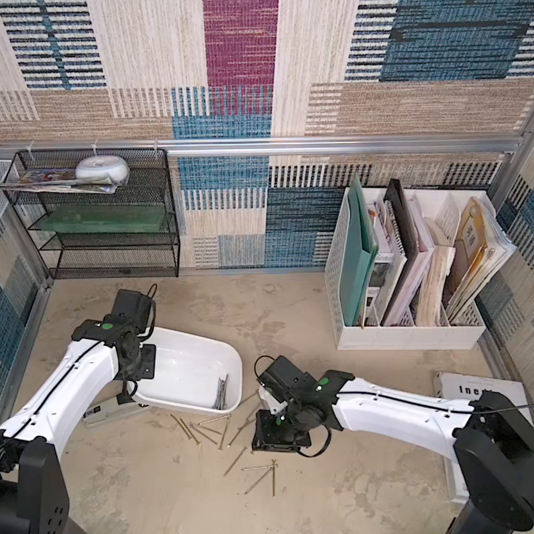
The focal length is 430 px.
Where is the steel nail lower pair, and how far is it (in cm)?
(274, 463), 88.6 cm
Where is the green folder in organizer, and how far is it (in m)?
(358, 252), 0.833 m
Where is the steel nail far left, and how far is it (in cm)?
(172, 416), 95.0 cm
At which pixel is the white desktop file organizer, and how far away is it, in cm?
(397, 261), 89.4 cm
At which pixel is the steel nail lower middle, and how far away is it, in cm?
(241, 452), 90.4 cm
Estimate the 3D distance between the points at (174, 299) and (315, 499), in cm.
60.8
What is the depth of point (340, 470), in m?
0.875
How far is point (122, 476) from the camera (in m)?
0.874
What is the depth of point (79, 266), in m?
1.241
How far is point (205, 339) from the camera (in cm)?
95.7
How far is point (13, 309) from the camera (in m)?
1.115
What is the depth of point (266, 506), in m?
0.835
